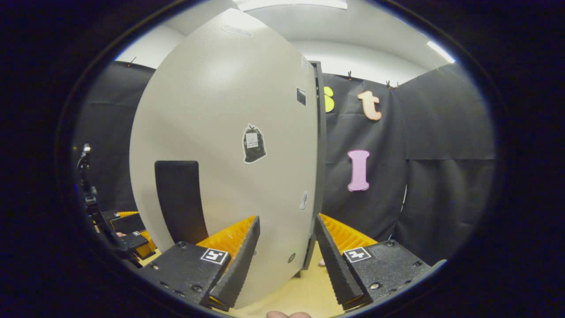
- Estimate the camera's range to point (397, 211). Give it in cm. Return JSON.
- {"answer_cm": 81.5}
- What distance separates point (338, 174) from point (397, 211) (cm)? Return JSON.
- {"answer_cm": 67.3}
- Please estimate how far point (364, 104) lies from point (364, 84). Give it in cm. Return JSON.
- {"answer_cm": 25.5}
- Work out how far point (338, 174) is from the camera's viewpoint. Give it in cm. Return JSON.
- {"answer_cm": 88.3}
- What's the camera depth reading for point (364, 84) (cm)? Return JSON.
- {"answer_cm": 88.6}
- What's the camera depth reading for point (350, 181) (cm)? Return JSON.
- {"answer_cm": 87.0}
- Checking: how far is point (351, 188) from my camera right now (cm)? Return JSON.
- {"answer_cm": 86.6}
